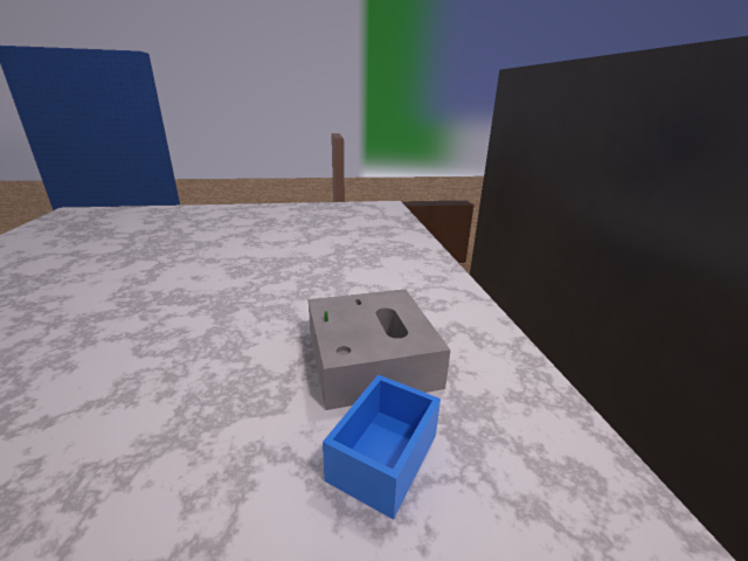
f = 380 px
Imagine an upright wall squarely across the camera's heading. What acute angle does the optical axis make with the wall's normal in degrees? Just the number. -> 26
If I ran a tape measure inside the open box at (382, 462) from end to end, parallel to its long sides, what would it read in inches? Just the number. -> 3.3
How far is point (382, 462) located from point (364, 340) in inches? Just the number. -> 5.0
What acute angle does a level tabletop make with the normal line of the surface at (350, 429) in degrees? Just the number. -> 1
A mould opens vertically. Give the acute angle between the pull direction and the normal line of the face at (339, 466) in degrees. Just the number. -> 90
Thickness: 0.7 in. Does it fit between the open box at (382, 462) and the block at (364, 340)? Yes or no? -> no
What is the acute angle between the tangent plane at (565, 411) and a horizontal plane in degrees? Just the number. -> 0
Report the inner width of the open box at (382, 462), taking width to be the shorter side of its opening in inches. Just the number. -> 2.2
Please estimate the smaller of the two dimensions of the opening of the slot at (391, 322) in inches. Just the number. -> 1.0
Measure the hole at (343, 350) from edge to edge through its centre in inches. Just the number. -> 0.6
